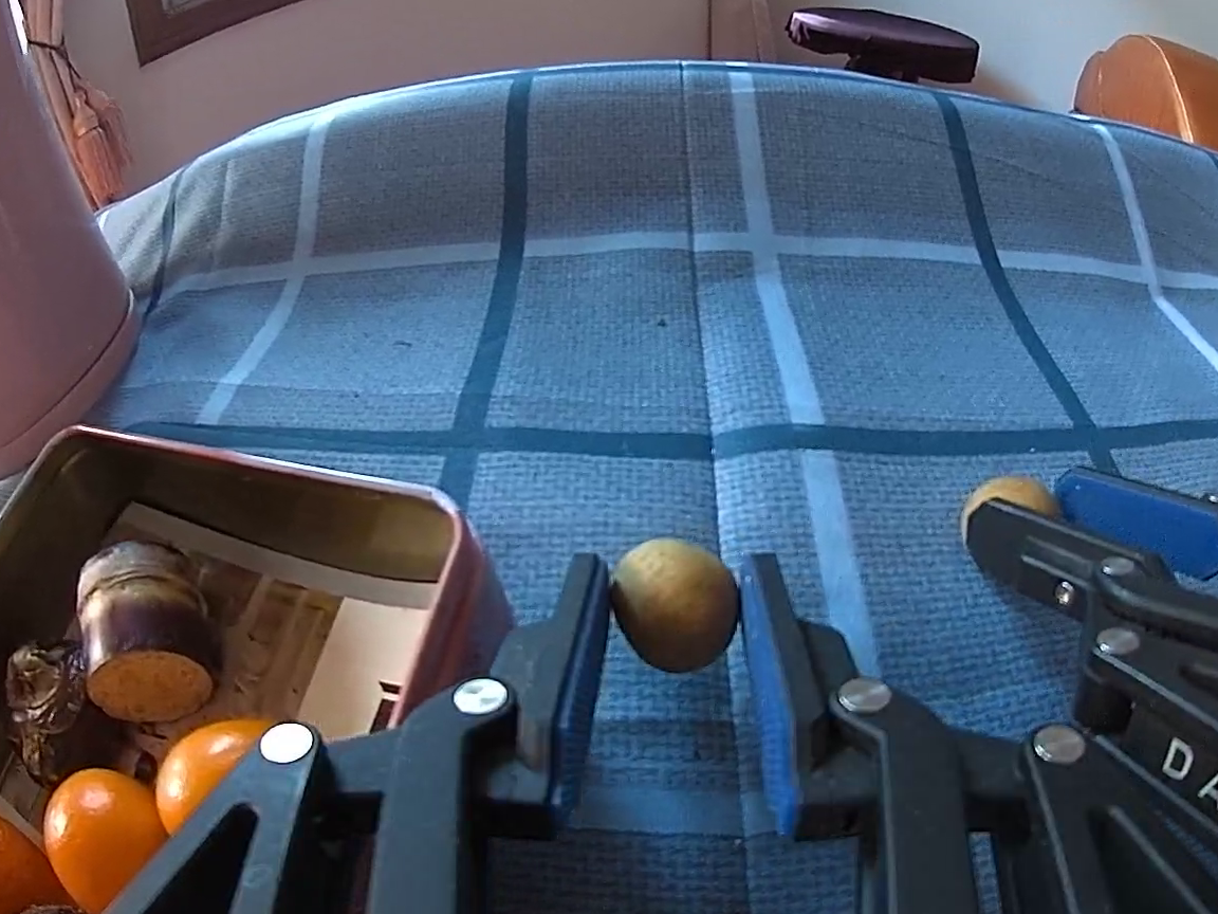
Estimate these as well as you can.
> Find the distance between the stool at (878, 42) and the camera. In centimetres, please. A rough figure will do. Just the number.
158
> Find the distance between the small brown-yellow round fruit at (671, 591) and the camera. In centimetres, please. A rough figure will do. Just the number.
11
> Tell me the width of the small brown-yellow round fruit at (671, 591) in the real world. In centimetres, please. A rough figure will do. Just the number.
2
